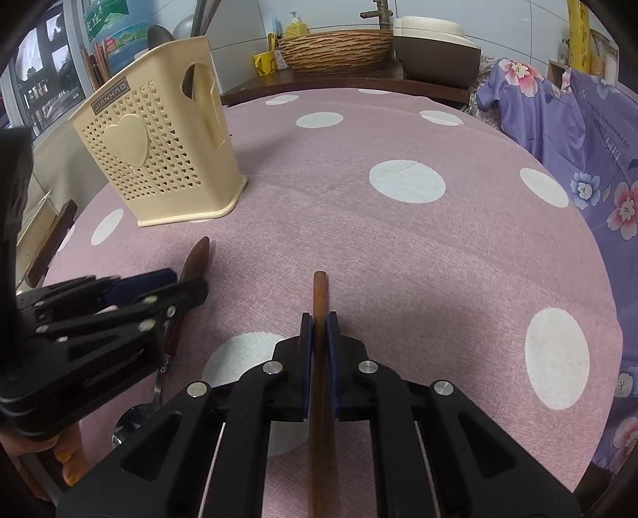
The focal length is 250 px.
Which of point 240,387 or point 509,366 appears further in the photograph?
point 509,366

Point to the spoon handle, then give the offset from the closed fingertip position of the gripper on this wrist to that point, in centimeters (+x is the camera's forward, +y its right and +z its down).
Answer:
[197,259], offset (3.2, -8.8, -3.5)

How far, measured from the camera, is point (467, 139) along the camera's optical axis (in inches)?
9.62

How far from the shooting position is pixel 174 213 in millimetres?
205

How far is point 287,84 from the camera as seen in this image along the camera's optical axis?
0.569 metres

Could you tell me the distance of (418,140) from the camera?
0.246m

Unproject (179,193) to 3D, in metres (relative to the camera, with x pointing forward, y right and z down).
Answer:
(0.184, -0.121, -0.057)

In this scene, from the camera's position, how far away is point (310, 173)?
22.4cm

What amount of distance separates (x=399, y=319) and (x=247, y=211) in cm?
14.9

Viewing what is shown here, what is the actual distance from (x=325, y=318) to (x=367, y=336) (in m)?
0.025

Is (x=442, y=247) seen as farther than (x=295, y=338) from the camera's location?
Yes

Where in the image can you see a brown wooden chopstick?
[319, 290]

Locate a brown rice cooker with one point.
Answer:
(434, 48)

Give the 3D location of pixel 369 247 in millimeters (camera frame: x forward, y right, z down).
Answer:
(159, 34, -7)

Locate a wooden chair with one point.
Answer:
(52,238)

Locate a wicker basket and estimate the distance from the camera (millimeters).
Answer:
(339, 50), 482 millimeters

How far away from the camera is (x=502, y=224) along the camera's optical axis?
0.508 ft

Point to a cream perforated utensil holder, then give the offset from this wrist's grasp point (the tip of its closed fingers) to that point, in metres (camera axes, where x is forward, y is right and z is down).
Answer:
(159,151), offset (0.019, -0.125, -0.119)

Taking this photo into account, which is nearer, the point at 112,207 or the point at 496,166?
the point at 496,166

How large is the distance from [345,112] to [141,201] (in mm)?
305

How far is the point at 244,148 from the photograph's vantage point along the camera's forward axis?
290mm

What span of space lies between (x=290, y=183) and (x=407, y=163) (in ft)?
0.379

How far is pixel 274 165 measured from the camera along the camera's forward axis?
24.3 cm
